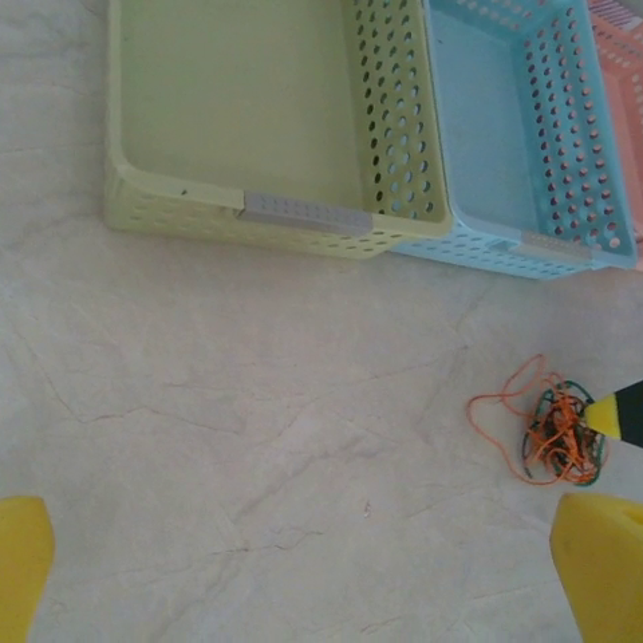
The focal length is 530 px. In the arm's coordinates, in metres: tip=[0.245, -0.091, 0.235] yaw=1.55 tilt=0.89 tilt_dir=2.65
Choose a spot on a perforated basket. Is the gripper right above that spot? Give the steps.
Perforated basket: pixel (264, 117)
Where the gripper would land: (96, 503)
Gap right in the picture ≈ 0.088 m
Gap up in the picture ≈ 0.267 m
Picture right, in the arm's axes = (cos(yaw), sin(yaw)) = (cos(1.55), sin(1.55)) = (0.021, 1.000)
Picture up, in the arm's axes = (-sin(yaw), cos(yaw)) = (-1.000, 0.021)
Move = gap right × picture right + gap up × picture up = 0.088 × (0.021, 1.000) + 0.267 × (-1.000, 0.021) = (-0.265, 0.094) m
Goal = tip + move = (0.245, -0.091) + (-0.265, 0.094) = (-0.020, 0.003) m
Length of the move = √((-0.265)² + 0.094²) = 0.281 m
Lined up (within 0.02 m)? 0.281 ≥ 0.02, so no
